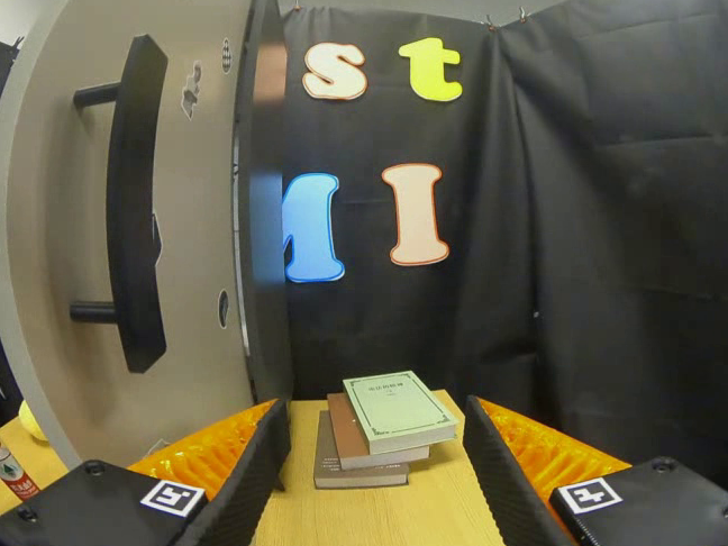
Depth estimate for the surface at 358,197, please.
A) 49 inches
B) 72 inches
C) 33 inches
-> C)
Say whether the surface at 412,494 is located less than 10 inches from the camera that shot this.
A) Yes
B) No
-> B)
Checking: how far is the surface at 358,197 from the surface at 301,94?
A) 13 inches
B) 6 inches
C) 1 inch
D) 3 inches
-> A)
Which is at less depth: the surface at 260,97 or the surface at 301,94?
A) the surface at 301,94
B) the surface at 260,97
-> B)
